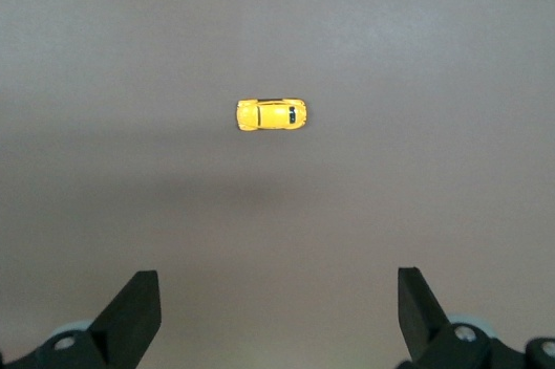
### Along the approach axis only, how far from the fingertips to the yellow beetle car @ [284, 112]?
About 438 millimetres.

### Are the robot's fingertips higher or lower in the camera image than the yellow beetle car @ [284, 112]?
Lower.

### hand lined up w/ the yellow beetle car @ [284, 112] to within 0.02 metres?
no

